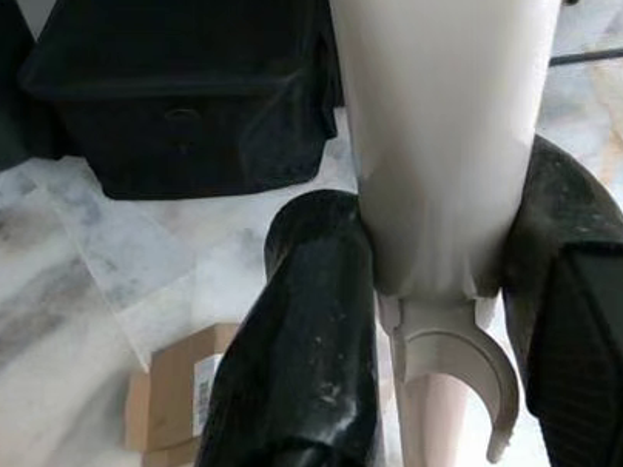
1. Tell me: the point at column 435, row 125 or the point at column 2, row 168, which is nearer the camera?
The point at column 435, row 125.
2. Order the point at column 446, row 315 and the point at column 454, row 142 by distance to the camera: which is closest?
The point at column 454, row 142.
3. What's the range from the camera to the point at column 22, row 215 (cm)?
98.9 centimeters.
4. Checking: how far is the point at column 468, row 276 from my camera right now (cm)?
8.4 centimeters.
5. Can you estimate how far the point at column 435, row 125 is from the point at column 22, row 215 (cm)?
102.7 centimeters.
